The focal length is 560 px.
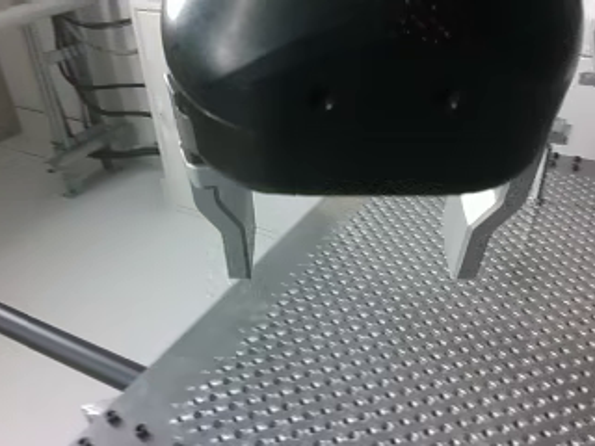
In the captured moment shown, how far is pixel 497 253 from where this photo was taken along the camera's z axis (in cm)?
63.3

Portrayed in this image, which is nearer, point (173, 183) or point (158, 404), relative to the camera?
point (158, 404)

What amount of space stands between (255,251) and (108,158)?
0.87m

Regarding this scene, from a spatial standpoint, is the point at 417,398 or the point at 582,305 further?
the point at 582,305

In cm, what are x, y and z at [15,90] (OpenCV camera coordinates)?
(-117.6, -55.5, 241.5)

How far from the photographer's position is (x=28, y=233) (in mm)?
2019

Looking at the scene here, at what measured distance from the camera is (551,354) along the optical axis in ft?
1.65

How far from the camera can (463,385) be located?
1.553ft

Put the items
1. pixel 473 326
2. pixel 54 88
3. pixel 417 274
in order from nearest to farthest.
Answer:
pixel 473 326, pixel 417 274, pixel 54 88

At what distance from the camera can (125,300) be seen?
1.68 metres

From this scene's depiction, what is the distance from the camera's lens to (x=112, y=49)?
209.3cm

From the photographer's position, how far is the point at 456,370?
48.7 centimetres

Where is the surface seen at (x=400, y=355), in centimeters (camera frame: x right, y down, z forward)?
(9.4, 12.1, 51.0)

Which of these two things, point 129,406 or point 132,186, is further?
point 132,186

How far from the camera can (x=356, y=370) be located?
0.49 meters

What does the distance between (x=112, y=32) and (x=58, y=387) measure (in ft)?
4.12

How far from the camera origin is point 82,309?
165.5 cm

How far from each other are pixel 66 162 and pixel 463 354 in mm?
1970

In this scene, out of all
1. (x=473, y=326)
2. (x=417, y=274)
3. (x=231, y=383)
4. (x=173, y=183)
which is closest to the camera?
(x=231, y=383)

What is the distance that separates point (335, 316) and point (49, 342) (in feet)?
0.97

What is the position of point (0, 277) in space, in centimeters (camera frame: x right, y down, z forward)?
(-93.6, 17.4, 180.8)

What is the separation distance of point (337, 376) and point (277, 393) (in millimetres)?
54

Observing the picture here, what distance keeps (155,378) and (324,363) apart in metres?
0.15
